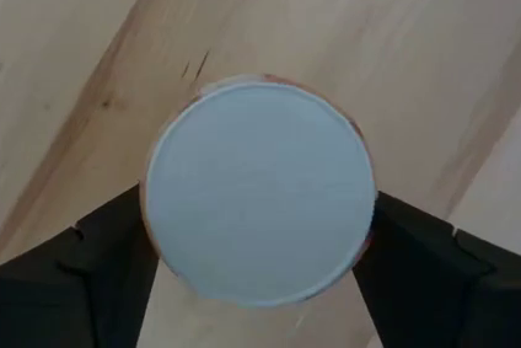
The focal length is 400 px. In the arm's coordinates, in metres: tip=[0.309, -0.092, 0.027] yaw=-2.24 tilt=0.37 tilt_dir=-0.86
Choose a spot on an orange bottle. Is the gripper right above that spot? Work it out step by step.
Orange bottle: at (261, 191)
Spot straight below the gripper: (257, 200)
Gap right in the image ≈ -0.004 m
Gap up in the image ≈ 0.007 m
Image right, in the arm's axes = (cos(yaw), sin(yaw)) = (cos(-2.24), sin(-2.24)) = (-0.620, -0.784)
Image up, in the arm's axes = (-sin(yaw), cos(yaw)) = (0.784, -0.620)
Move = gap right · image right + gap up · image up = -0.004 · (-0.620, -0.784) + 0.007 · (0.784, -0.620) = (0.008, -0.001) m
Goal = tip + move = (0.309, -0.092) + (0.008, -0.001) = (0.317, -0.093) m
Length of the move = √(0.008² + (-0.001)²) = 0.008 m
Lined up (within 0.02 m)? 0.008 < 0.02, so yes
